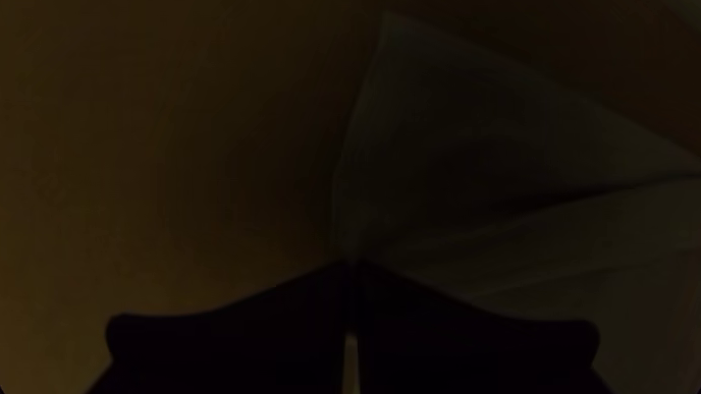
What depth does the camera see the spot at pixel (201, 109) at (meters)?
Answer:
0.142 m
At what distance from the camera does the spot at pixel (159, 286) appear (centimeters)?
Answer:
12.3 cm
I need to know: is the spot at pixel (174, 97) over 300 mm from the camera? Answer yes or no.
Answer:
no
